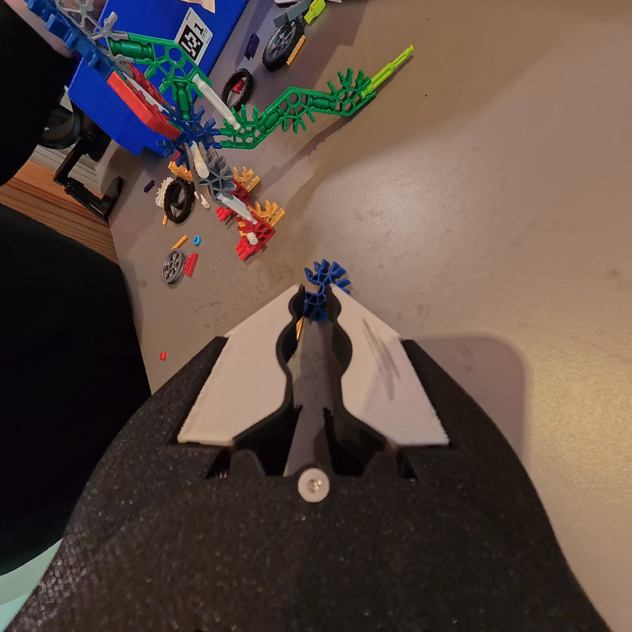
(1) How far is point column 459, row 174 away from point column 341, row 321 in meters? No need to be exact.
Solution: About 0.10 m
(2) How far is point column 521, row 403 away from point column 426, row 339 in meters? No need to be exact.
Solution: About 0.04 m
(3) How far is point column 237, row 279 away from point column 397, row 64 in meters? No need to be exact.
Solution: About 0.18 m
